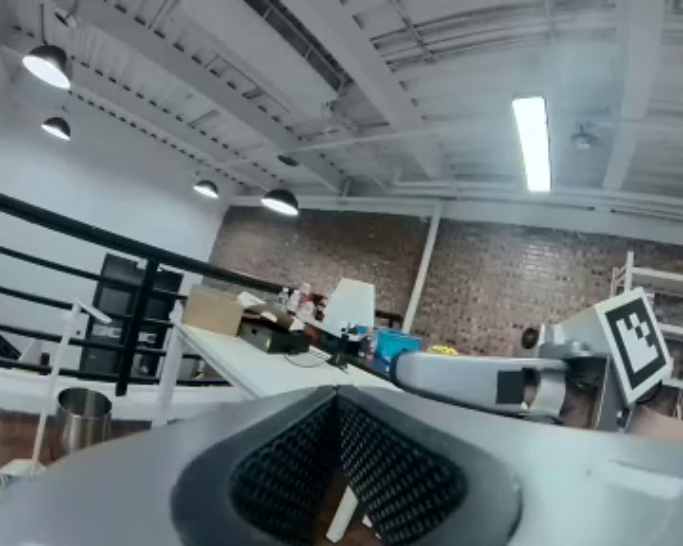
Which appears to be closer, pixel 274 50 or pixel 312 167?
pixel 274 50

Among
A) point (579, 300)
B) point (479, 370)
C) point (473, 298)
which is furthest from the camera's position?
point (473, 298)

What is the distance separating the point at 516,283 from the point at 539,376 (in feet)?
11.210

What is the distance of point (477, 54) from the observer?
1709 mm

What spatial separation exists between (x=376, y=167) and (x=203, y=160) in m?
4.565

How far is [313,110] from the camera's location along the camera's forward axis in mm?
2575

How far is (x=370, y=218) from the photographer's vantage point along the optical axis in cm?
442.9

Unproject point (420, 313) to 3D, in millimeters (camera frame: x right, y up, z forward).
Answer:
(1007, -529, 3616)

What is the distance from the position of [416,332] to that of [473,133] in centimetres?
244.3

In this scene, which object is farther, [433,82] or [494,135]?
[494,135]

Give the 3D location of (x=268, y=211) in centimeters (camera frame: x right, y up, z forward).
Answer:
(-162.1, 136.4, 612.8)

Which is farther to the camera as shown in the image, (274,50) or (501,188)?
(501,188)

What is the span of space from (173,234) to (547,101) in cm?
705.8

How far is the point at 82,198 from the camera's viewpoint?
171.71 inches

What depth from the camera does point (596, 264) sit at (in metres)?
2.515

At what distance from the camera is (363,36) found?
180.3 centimetres

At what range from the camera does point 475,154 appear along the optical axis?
3049 mm

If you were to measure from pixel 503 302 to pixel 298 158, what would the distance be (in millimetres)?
3347

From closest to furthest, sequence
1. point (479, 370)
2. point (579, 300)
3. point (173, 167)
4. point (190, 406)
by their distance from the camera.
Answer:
point (479, 370), point (190, 406), point (579, 300), point (173, 167)

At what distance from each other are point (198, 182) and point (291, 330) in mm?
5257

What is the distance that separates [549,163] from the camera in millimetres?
1833

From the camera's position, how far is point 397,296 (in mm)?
3862

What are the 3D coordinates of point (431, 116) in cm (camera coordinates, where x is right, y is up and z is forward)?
(94.4, 160.0, 264.2)
